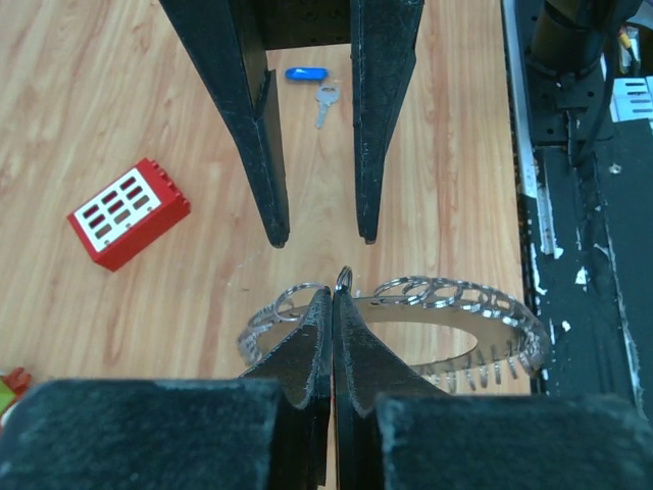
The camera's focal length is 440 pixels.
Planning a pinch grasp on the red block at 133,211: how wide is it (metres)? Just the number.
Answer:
0.068
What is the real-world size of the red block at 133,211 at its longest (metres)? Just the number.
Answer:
0.098
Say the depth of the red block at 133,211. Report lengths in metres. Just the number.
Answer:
0.412
